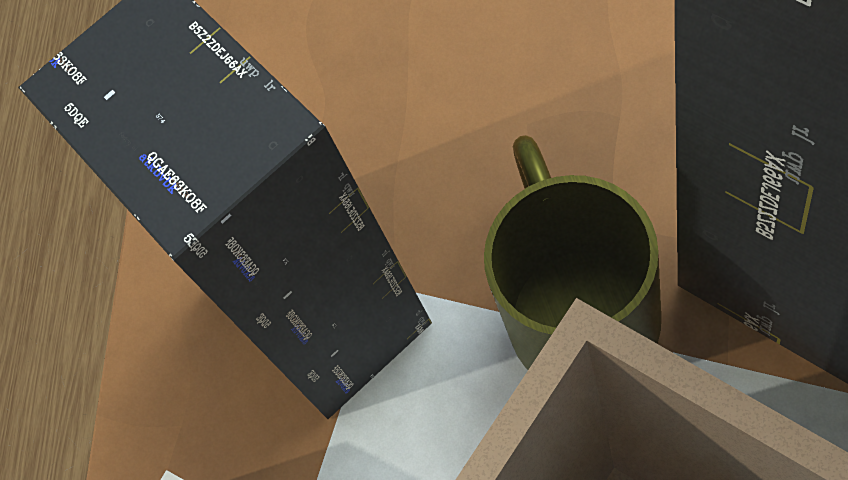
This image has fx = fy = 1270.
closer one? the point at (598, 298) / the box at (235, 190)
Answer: The box at (235, 190)
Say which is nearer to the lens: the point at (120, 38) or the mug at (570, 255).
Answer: The point at (120, 38)
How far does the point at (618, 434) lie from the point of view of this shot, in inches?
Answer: 18.3 inches
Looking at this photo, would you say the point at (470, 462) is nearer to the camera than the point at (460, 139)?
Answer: Yep
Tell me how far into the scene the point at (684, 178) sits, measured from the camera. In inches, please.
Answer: 17.8 inches
